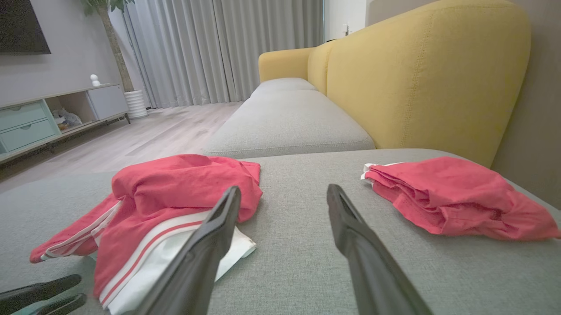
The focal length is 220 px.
Prompt: Answer this for the image: the spot at (250,54) closer to the camera than the spot at (423,142)? Return a boolean.
Response: False

Prompt: Is the separation between the spot at (80,84) and the camera under 4.7 feet? Return a boolean.
Response: False

Prompt: I'd like the distance from the camera to the spot at (179,103).
Response: Approximately 12.1 feet.

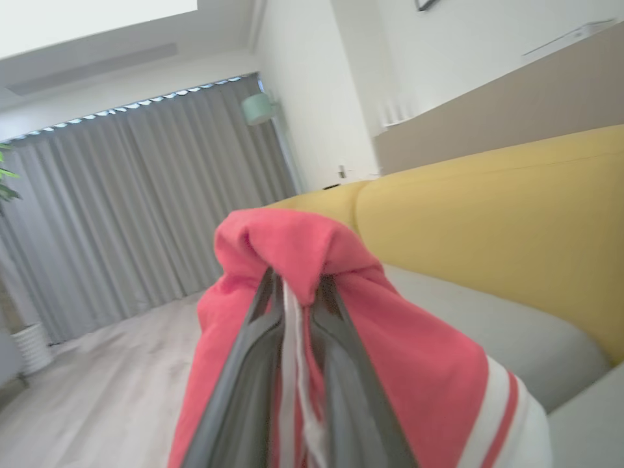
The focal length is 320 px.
Prompt: Answer this for the image: the spot at (524,32) closer to the camera than the spot at (165,74)? Return a boolean.
Response: True

Prompt: Is the separation between the spot at (357,140) and the camera under 10 feet? Return a boolean.
Response: True

Prompt: I'd like the distance from the camera to the spot at (437,71).
Response: Approximately 5.3 feet.

